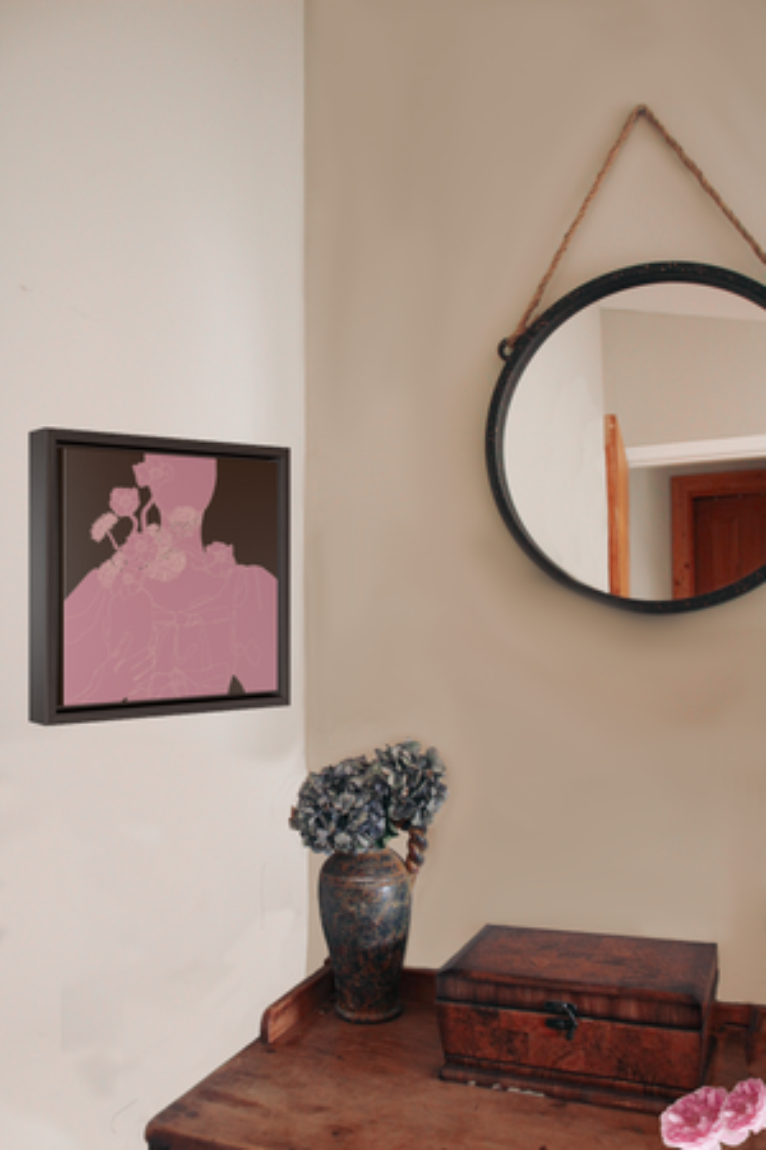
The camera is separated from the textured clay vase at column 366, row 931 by 159.9 centimeters.
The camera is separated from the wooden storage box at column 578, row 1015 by 144.4 centimeters.
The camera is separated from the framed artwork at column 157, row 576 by 165.2 centimeters.
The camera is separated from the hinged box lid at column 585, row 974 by 147.5 centimeters.
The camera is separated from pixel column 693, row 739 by 167.0 centimeters.
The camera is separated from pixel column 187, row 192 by 175.1 centimeters.
